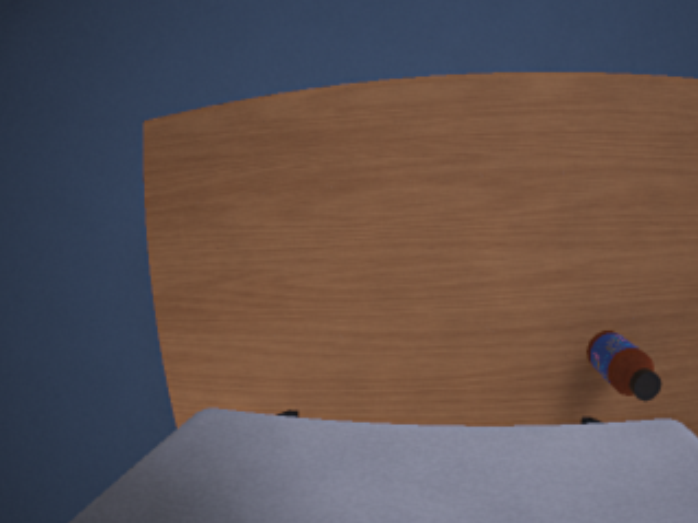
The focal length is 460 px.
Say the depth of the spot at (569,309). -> about 49.0 cm
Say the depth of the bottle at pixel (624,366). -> about 38.6 cm
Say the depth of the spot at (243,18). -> about 144.4 cm
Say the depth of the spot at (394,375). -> about 54.3 cm
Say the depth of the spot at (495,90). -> about 48.7 cm
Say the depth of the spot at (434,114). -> about 50.5 cm
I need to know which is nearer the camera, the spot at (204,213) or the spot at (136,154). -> the spot at (204,213)
